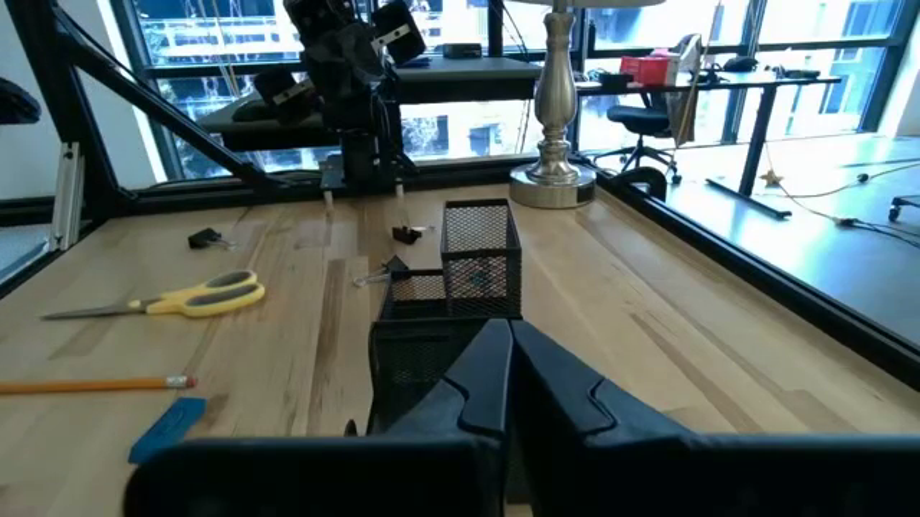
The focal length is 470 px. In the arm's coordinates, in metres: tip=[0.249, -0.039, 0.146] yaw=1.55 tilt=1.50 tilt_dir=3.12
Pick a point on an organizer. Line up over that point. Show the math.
Organizer: at (460, 287)
Where the gripper would land: below the picture
Error right in the picture ≈ -0.018 m
Error up in the picture ≈ 0.196 m
Picture right, in the arm's axes = (cos(yaw), sin(yaw)) = (cos(1.55), sin(1.55)) = (0.021, 1.000)
Picture up, in the arm's axes = (-sin(yaw), cos(yaw)) = (-1.000, 0.021)
Move = error right × picture right + error up × picture up = -0.018 × (0.021, 1.000) + 0.196 × (-1.000, 0.021) = (-0.196, -0.014) m
Target = tip + move = (0.249, -0.039) + (-0.196, -0.014) = (0.053, -0.053) m
Distance to move = √((-0.196)² + (-0.014)²) = 0.196 m
Lined up before the move (within 0.02 m)? 0.196 ≥ 0.02, so no
